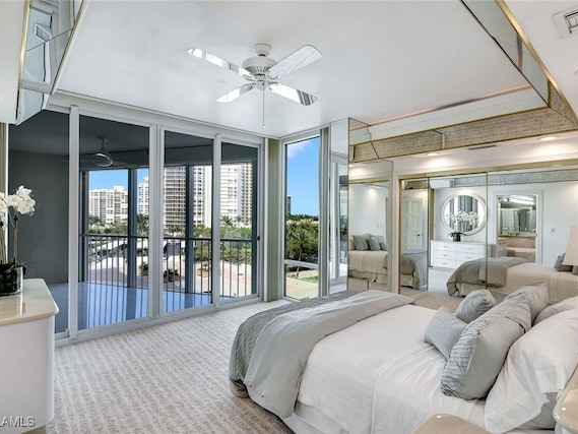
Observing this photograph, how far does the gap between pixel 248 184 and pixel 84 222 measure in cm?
233

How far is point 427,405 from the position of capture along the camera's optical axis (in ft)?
4.93

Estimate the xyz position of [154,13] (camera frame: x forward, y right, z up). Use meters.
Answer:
(2.10, -0.83, 1.26)

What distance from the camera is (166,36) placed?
2.36 m

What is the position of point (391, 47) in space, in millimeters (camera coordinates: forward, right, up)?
(2442, 740, 1223)

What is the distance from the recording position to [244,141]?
521 cm

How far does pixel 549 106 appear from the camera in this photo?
282cm

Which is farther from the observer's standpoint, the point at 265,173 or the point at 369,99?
the point at 265,173

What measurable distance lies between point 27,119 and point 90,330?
229cm

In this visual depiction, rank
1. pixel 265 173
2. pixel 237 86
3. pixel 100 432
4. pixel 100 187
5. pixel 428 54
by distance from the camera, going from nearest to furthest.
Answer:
pixel 100 432 < pixel 428 54 < pixel 237 86 < pixel 100 187 < pixel 265 173

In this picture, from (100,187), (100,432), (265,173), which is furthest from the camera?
(265,173)

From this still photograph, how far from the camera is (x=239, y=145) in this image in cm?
524

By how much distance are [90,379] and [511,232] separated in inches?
168

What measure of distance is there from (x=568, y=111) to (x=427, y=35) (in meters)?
1.41

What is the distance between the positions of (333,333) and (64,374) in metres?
2.37

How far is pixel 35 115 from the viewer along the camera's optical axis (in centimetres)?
344

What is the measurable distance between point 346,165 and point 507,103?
1.83m

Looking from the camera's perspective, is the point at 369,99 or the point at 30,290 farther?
the point at 369,99

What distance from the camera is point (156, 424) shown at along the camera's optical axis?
222cm

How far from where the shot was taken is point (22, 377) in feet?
6.31

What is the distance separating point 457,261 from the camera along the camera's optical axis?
399cm

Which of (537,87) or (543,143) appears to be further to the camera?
(543,143)

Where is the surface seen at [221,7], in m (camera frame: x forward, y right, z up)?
(2.05, -0.40, 1.26)
